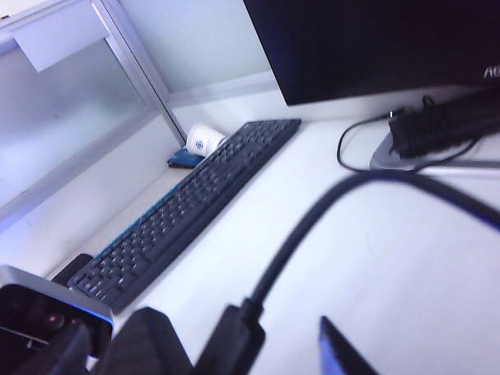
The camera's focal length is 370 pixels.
<question>Can you tell me the distance from the gripper's fingers to the keyboard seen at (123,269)?</question>
<answer>about 43.9 cm</answer>
